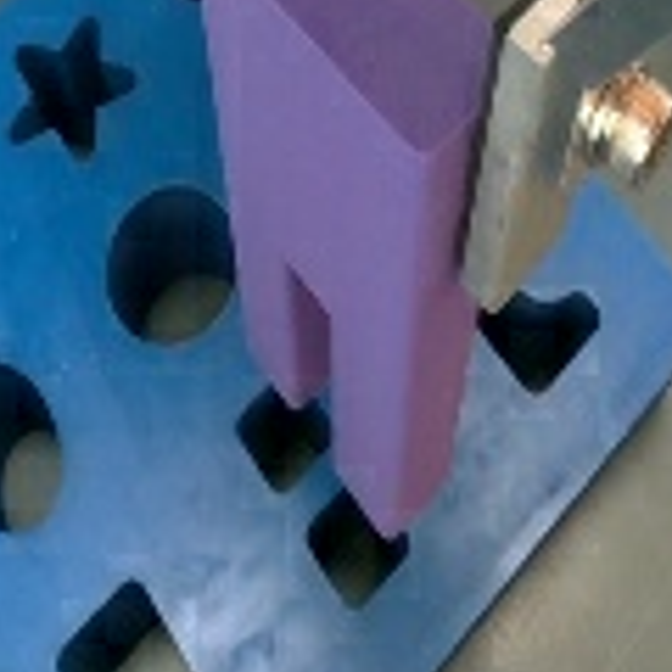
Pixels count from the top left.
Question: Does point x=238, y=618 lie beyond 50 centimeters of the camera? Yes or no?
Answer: no

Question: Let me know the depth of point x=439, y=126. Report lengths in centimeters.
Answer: 12.4 centimeters

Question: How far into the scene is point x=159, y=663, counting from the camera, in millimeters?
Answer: 292 millimeters

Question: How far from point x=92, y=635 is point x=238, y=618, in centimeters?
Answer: 4.6 centimeters

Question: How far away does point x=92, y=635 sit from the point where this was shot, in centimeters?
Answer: 25.8 centimeters

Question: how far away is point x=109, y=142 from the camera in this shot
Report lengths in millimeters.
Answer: 293 millimeters

